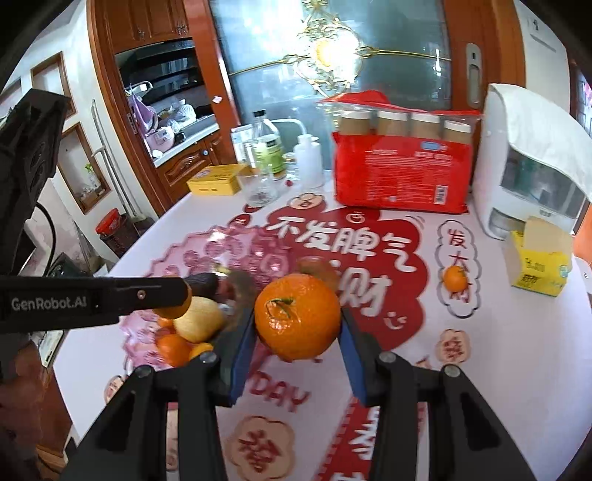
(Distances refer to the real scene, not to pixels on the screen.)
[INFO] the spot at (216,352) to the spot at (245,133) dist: 27 inches
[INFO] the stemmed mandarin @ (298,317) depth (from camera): 4 inches
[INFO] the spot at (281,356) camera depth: 4 inches
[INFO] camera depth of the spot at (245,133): 24 inches
